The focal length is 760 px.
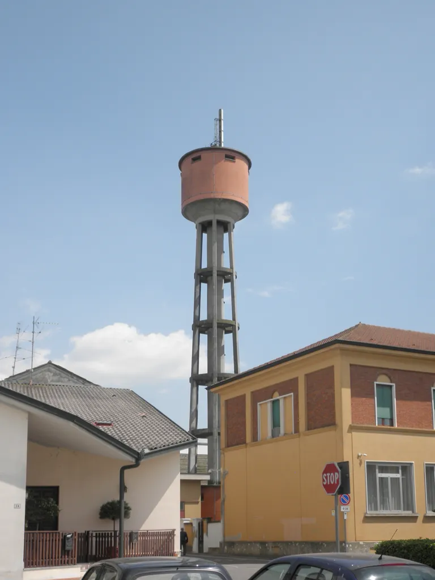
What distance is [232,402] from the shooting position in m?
37.9

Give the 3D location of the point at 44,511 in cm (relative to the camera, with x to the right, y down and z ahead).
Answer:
(-442, 565, 1950)

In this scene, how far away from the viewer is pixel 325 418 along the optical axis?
30.3 meters

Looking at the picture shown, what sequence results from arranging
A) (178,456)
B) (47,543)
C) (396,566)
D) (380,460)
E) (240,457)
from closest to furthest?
(396,566)
(47,543)
(178,456)
(380,460)
(240,457)

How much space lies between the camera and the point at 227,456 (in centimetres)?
3759

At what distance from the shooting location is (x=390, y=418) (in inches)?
1190

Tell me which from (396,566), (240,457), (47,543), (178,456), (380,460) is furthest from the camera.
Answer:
(240,457)

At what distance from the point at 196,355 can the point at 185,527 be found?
11.2 m

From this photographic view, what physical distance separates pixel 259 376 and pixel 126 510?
15.7 m

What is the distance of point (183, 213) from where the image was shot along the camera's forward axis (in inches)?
2009

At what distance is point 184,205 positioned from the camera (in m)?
50.0

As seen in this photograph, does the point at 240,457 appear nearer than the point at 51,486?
No

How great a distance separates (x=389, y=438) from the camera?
29797 mm

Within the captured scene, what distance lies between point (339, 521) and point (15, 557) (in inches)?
616

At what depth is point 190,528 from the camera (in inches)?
1684

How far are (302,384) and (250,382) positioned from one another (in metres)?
4.51

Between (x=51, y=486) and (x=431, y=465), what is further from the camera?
(x=431, y=465)

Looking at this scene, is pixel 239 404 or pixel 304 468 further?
pixel 239 404

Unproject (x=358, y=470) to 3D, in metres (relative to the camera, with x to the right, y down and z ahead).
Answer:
(5.28, 6.79, 28.62)

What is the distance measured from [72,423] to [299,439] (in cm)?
1624

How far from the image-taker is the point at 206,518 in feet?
140

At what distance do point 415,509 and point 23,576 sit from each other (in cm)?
1758

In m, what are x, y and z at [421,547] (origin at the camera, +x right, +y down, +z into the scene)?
(5.12, 6.47, 19.17)
